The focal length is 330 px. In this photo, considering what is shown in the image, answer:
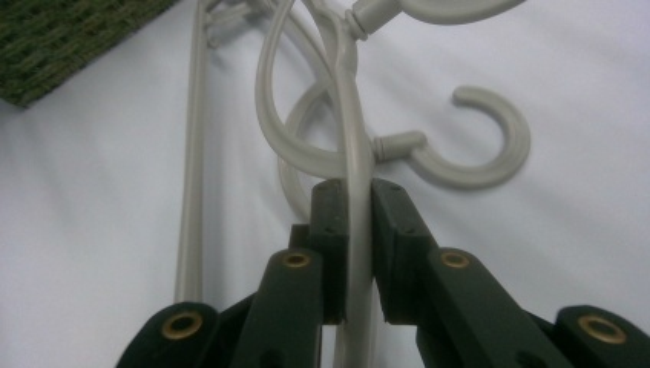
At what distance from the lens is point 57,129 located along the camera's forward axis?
25.5cm

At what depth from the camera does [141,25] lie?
290 mm

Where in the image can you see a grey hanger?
[353,144]

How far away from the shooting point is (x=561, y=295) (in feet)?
0.471

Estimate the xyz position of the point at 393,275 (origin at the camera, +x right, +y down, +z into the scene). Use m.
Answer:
(0.015, 0.020, 0.072)

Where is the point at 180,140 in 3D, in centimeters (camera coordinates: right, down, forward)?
(-9.8, -3.0, 22.6)

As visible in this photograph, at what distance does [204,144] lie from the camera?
220 mm

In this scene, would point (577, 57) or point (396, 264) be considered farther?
point (577, 57)

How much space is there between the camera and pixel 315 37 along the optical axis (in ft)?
0.788

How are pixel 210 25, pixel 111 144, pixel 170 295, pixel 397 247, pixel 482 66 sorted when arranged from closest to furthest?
pixel 397 247
pixel 170 295
pixel 482 66
pixel 111 144
pixel 210 25

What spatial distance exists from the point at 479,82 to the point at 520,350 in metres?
0.187

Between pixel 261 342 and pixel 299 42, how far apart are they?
0.234 metres

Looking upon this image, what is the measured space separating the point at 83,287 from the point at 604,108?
1.010 feet

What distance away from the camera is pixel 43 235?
0.704 feet

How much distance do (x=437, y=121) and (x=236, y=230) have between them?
131 millimetres

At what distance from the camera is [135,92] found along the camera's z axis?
10.08 inches

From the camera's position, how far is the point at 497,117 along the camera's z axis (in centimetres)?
18.6

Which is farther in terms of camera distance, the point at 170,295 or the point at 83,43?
the point at 83,43
